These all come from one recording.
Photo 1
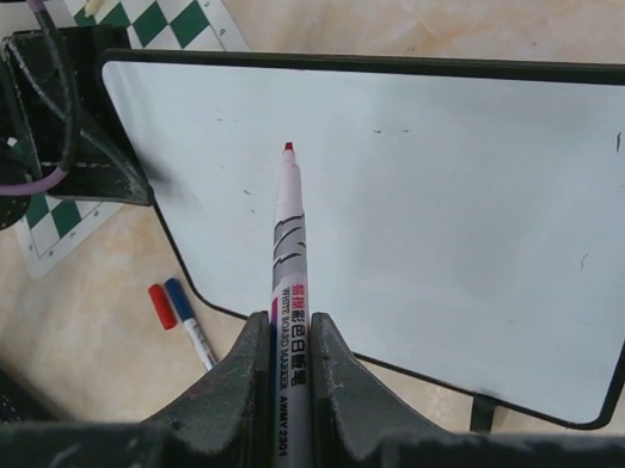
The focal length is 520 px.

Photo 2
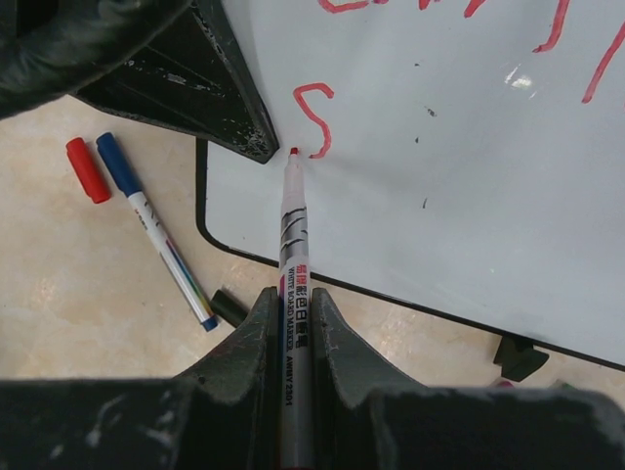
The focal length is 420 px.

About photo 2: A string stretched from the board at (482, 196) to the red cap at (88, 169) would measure 23.4 cm.
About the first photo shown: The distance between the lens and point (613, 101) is 17.3 cm.
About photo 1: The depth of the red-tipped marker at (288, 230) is 15.0 cm.
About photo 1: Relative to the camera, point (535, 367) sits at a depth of 26.7 cm.
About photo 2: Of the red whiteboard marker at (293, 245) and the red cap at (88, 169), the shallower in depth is the red whiteboard marker.
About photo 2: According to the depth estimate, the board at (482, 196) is 18.5 cm from the camera.
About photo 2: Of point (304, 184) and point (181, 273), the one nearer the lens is point (304, 184).
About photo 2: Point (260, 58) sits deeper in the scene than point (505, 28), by 3.1 cm.
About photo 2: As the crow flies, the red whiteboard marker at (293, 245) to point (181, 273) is 14.9 cm.
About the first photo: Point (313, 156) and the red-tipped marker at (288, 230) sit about 10.3 cm from each other.
